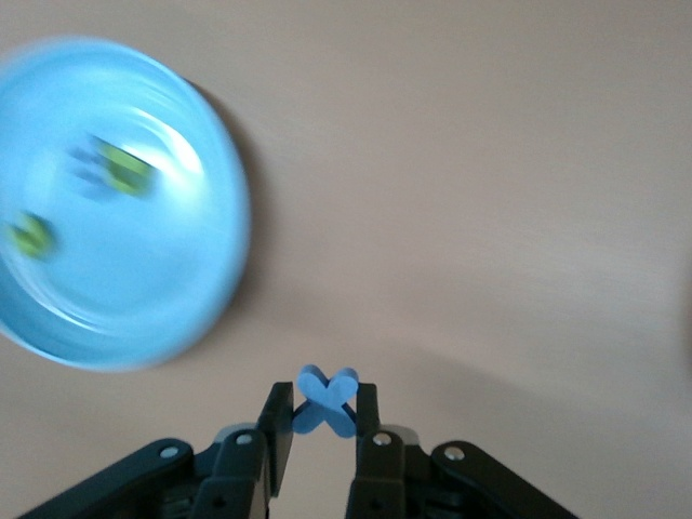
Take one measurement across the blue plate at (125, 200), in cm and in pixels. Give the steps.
Actual size ~ 19.3 cm
Opposite edges: (124, 48), (124, 369)
Apparent size = 369 - 48 = 321 px
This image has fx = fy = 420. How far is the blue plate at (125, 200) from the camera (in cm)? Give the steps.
Distance = focal length * actual size / apparent size = 420 * 19.3 / 321 = 25.3 cm
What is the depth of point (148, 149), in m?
0.260
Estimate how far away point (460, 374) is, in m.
0.264
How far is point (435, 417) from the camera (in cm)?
26.8
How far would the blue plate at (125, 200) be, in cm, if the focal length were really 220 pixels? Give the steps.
Distance = focal length * actual size / apparent size = 220 * 19.3 / 321 = 13.2 cm
